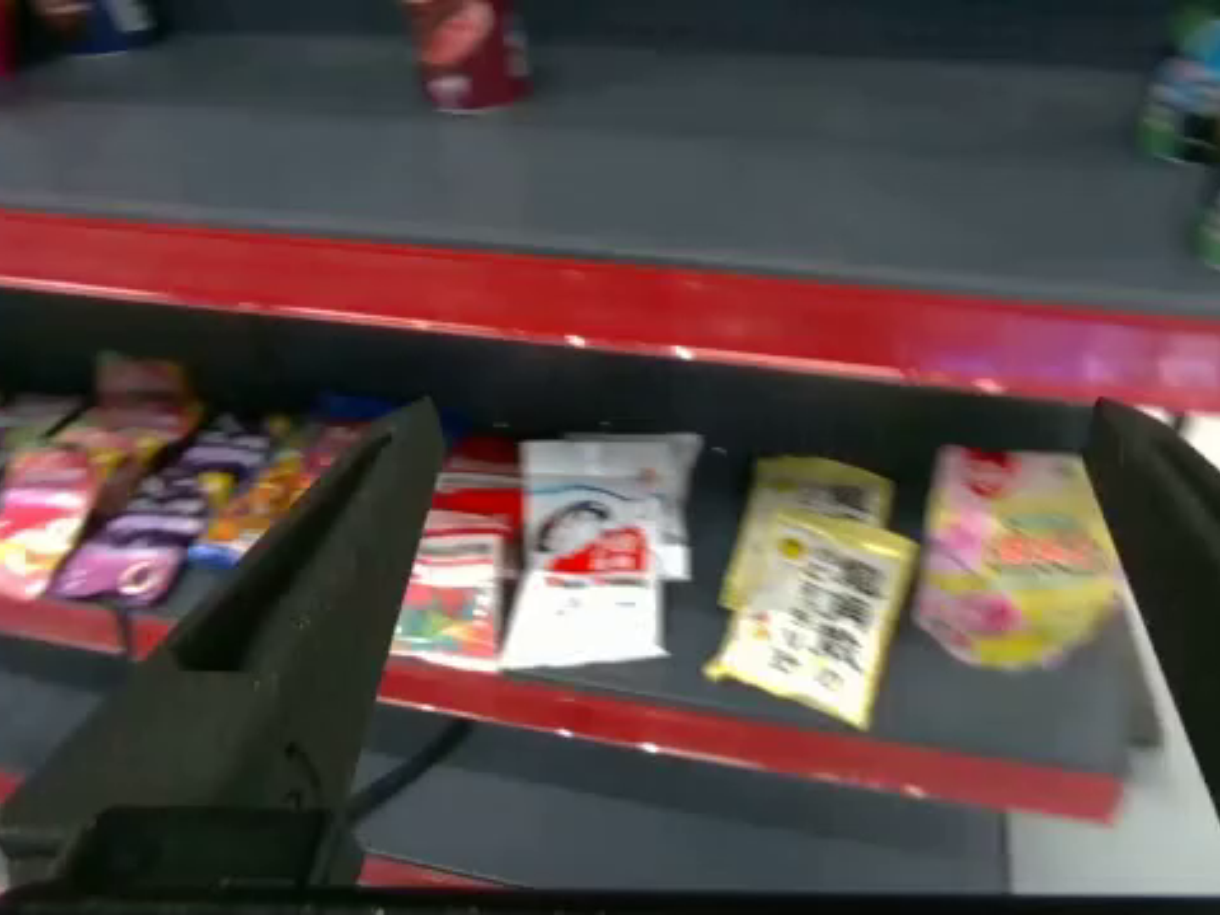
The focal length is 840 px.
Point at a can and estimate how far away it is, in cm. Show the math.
Position in the image: (461, 85)
Edges: (417, 59), (525, 46)
Span in the image = sqrt((525 - 417)^2 + (59 - 46)^2) = 109 px
Actual span: about 6.3 cm
Distance = focal length * actual span / span in the image = 840 * 6.3 / 109 = 48.6 cm
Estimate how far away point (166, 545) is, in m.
0.777
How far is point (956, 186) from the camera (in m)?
0.423
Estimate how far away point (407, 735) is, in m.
1.063
